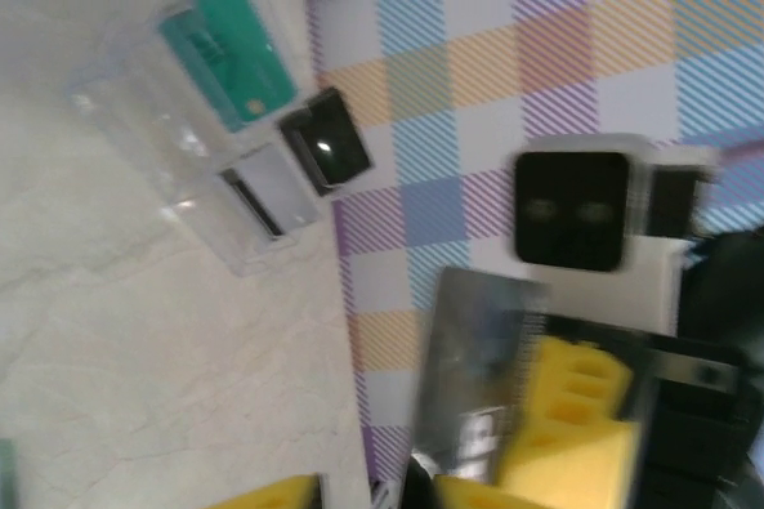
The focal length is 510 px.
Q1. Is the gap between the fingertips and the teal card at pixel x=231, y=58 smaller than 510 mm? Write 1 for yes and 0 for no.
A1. 1

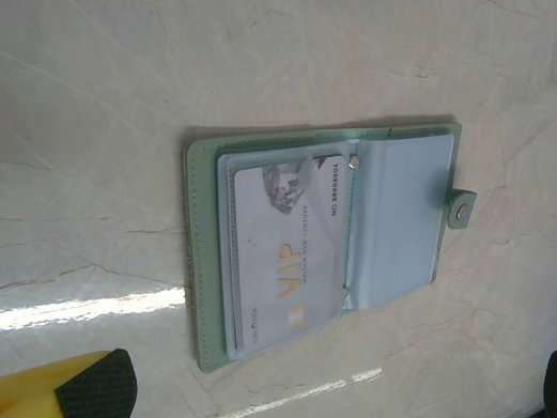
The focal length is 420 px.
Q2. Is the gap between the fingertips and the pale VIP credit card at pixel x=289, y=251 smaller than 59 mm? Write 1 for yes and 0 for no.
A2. 0

